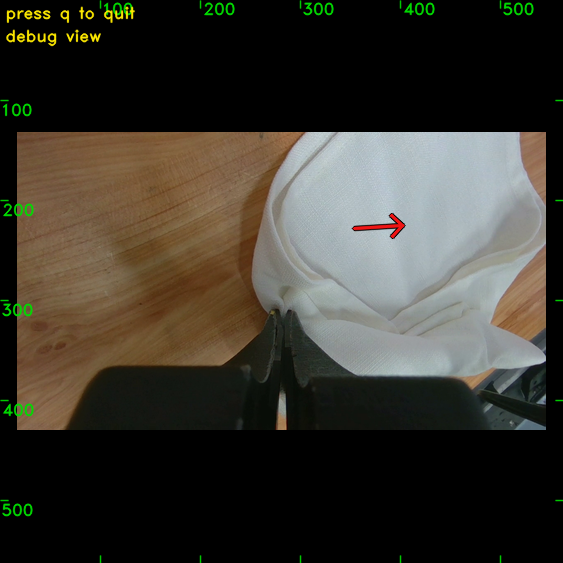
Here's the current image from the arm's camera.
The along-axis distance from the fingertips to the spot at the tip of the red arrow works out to 6.0 cm.
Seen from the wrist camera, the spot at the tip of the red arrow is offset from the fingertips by 7.6 cm right.
